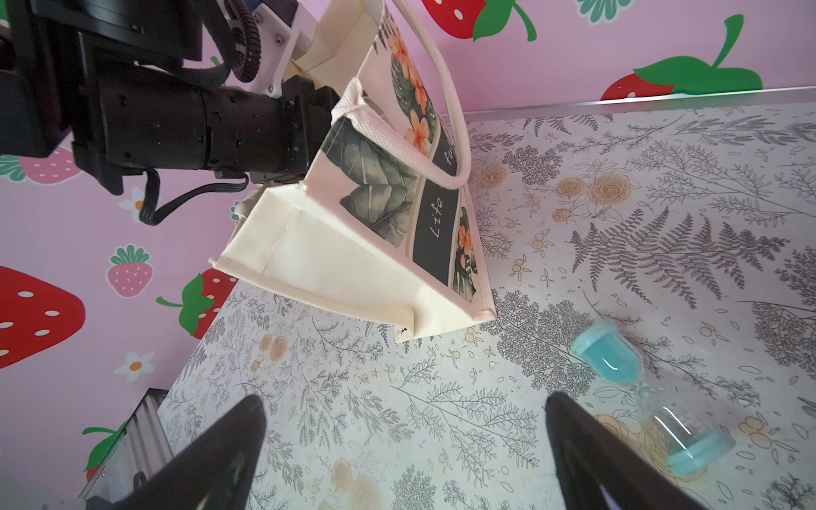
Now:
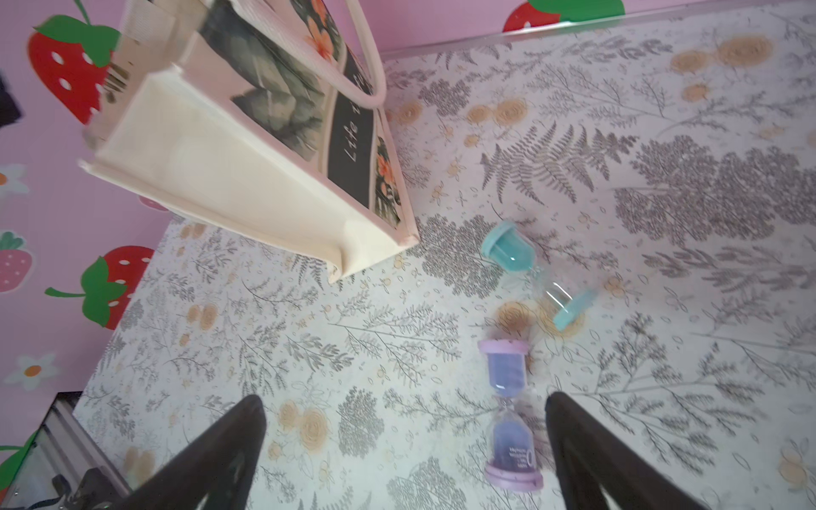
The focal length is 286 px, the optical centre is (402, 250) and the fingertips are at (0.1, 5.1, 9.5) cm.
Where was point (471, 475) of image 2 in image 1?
out of view
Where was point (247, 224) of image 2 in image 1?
[329, 297]
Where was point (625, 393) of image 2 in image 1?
out of view
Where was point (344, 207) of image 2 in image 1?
[426, 285]
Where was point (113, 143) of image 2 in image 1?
[234, 242]
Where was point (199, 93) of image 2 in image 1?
[316, 202]
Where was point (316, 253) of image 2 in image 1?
[389, 319]
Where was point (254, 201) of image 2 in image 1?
[342, 274]
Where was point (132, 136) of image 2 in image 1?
[249, 235]
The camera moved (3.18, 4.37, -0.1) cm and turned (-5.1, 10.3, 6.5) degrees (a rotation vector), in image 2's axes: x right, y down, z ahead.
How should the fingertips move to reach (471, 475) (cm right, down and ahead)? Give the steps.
Match in image 1: out of view, so can't triangulate
Depth ≈ 25.5 cm
Right of the camera ≈ 6.1 cm
Down from the camera ≈ 18.8 cm
Offset = (right, down, depth) − fingertips = (6.1, 18.8, 25.5) − (0.1, 5.1, 9.5) = (6.0, 13.7, 16.0) cm
Would the fingertips close on that exact spot? no
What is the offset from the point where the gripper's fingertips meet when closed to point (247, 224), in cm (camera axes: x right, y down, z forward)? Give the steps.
Match in image 1: (329, 297)
Lens distortion: small, but non-square pixels can throw off triangulation
Depth ≈ 25.8 cm
Right of the camera = (x − centre x) × depth ÷ focal length = (247 − 402) × 25.8 ÷ 286 = -14.0 cm
Down from the camera = (y − centre y) × depth ÷ focal length = (224 − 250) × 25.8 ÷ 286 = -2.3 cm
Offset = (right, down, depth) − fingertips = (-14.0, -2.3, 25.8) − (0.1, 5.1, 9.5) = (-14.1, -7.4, 16.3) cm
Would the fingertips close on that exact spot? no
